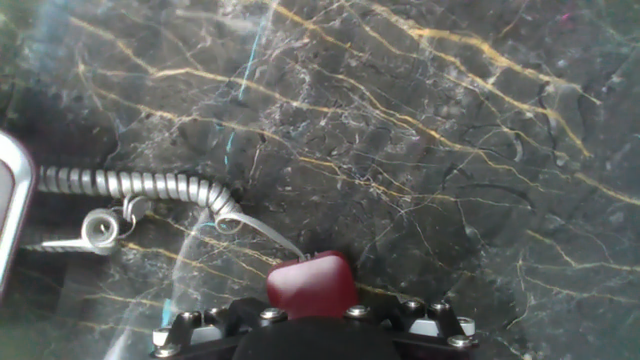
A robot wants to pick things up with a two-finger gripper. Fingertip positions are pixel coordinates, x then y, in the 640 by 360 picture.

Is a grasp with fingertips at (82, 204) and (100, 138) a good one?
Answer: No

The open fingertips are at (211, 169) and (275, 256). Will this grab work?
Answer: No

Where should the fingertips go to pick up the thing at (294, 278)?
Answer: [[226, 245], [259, 177]]

